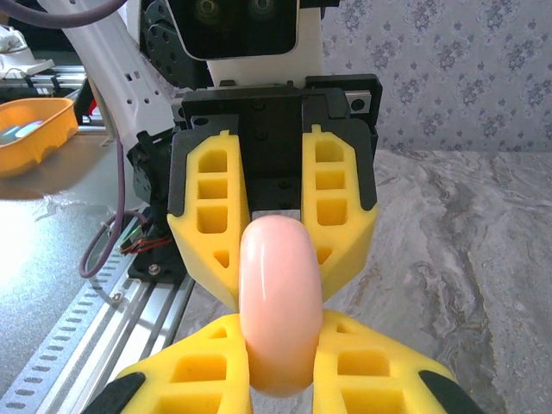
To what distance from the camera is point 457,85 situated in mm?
621

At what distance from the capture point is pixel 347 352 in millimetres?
71

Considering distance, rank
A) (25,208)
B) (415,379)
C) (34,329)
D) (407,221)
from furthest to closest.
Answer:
(25,208) → (407,221) → (34,329) → (415,379)

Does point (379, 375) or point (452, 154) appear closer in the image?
point (379, 375)

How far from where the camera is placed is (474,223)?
47.1 centimetres

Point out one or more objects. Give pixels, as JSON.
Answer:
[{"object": "orange tub", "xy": [29, 129]}]

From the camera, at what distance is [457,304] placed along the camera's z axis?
0.36 meters

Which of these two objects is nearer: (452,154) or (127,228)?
(127,228)

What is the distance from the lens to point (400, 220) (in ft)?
1.58

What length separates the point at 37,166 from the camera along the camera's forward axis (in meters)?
0.64

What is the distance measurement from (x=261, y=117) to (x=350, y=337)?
10.4 centimetres

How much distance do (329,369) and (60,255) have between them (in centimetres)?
49.1

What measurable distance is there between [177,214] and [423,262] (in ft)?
1.23

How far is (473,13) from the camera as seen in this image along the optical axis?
0.55 meters

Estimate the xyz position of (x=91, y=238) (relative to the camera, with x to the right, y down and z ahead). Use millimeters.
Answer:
(-263, 44, 474)

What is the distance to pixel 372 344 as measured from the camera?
0.07 metres

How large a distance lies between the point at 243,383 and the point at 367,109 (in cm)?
13.3

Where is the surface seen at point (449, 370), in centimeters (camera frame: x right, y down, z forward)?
(16.0, 15.1, 30.9)
